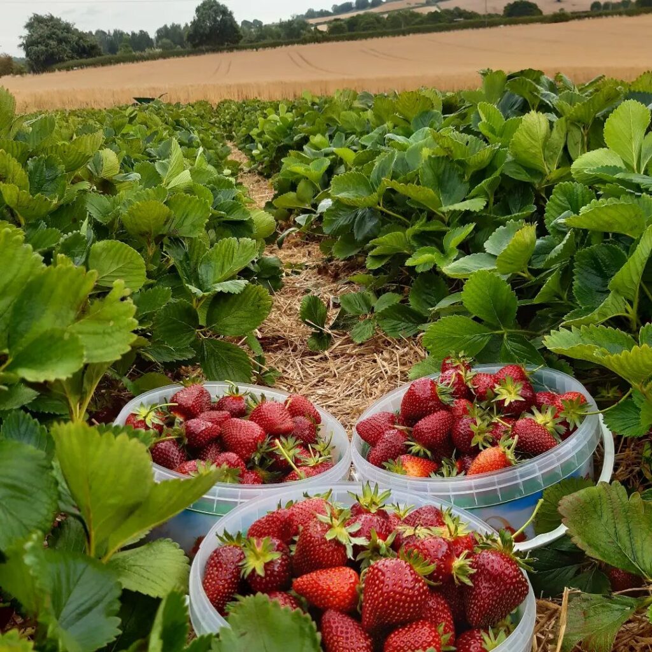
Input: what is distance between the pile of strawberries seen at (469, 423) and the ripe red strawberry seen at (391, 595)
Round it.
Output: 0.23 meters
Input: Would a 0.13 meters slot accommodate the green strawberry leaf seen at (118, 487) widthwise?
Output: yes
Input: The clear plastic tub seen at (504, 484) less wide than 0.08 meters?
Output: no
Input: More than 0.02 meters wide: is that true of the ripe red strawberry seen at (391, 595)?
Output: yes
